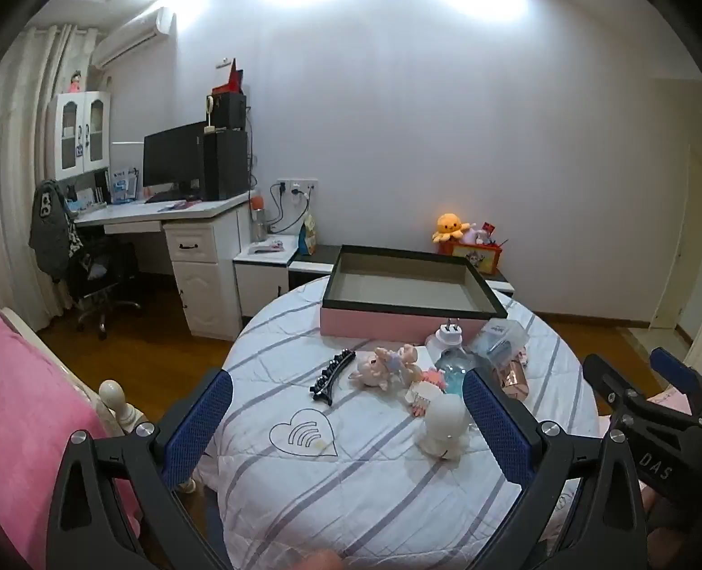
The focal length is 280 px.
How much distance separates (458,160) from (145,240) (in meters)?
2.312

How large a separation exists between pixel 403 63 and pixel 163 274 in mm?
2264

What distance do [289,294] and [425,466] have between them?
37.8 centimetres

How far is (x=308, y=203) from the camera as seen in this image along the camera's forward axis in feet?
5.154

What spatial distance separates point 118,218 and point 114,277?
1.427ft

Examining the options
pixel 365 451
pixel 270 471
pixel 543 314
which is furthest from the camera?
pixel 543 314

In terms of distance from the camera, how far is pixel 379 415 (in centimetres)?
28.1

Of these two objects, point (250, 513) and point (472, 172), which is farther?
point (472, 172)

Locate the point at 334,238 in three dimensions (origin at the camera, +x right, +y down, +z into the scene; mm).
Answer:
(-98, -284, 1674)

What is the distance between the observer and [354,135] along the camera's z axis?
1.389m

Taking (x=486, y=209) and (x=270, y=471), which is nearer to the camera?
(x=270, y=471)

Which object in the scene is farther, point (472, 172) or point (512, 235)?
point (512, 235)

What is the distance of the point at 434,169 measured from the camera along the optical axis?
4.699 feet

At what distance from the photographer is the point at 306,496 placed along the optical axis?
190 mm

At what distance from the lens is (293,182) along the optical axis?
1.530m

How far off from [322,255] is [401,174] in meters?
0.642

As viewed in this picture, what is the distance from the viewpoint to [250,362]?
1.106 ft

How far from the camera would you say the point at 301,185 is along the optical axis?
1.538 m

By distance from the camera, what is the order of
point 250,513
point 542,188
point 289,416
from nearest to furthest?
point 250,513, point 289,416, point 542,188

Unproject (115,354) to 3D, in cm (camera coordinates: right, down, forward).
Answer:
(-139.1, 40.4, 116.5)

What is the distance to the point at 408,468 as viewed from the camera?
0.220 meters

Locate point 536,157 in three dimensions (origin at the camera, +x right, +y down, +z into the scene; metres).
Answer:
(1.139, -0.788, 1.296)

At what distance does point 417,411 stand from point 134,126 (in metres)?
2.459
